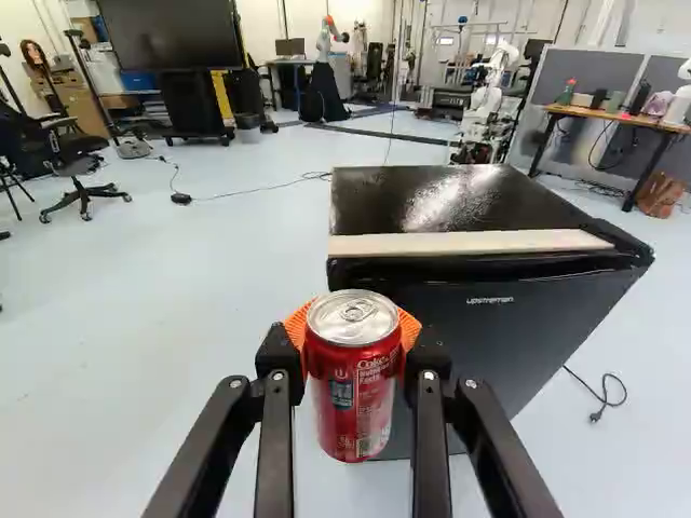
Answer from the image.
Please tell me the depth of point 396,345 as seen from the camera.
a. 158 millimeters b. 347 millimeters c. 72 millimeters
a
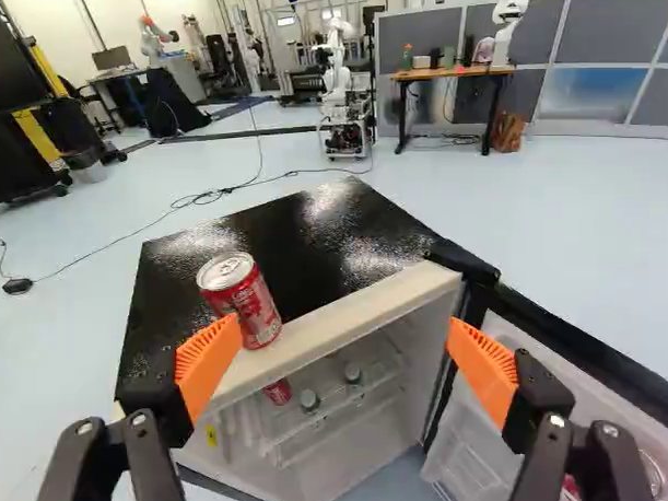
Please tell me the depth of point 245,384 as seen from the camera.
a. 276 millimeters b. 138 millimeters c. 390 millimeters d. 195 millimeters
a
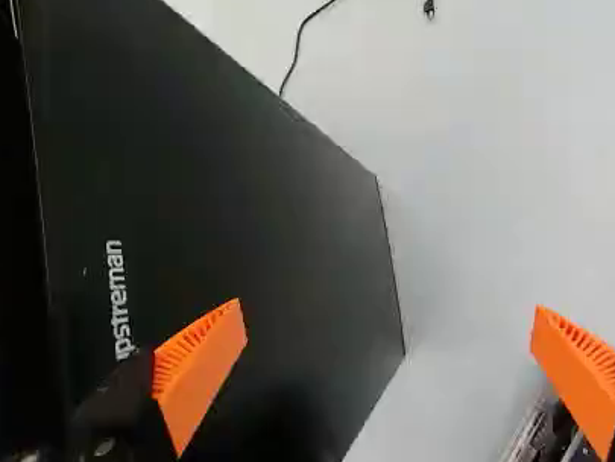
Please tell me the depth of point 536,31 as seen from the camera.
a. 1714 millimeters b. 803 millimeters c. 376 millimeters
b
